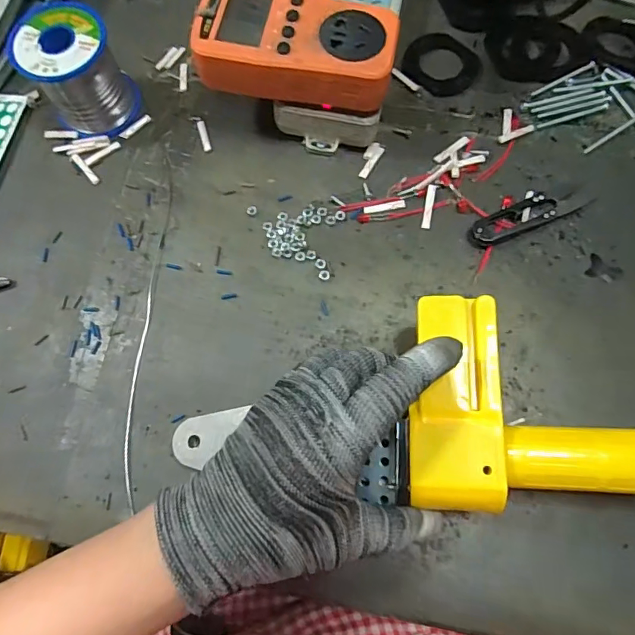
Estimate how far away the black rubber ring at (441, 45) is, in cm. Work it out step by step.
Opposite edges: (411, 42), (471, 86)
Actual span ≈ 5.9 cm
Span in the image = √((471 - 411)² + (86 - 42)²) = 74 px
Focal length ≈ 470 px
Distance from the camera = focal length × actual span / span in the image = 470 × 5.9 / 74 = 37.5 cm
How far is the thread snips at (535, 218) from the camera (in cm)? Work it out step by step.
Opposite edges: (477, 247), (592, 199)
Actual span ≈ 8.7 cm
Span in the image = √((592 - 477)² + (247 - 199)²) = 125 px
Distance from the camera = focal length × actual span / span in the image = 470 × 8.7 / 125 = 32.7 cm
